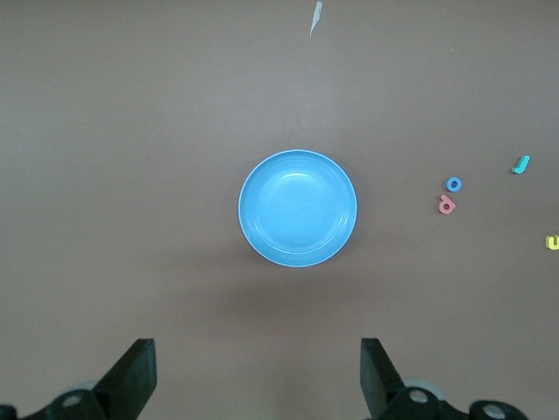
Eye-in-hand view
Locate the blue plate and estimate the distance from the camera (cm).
(297, 208), 59.9 cm
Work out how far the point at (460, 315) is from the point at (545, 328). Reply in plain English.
~16.1 cm
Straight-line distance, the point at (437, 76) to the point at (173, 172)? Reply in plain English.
Estimated: 46.8 cm.
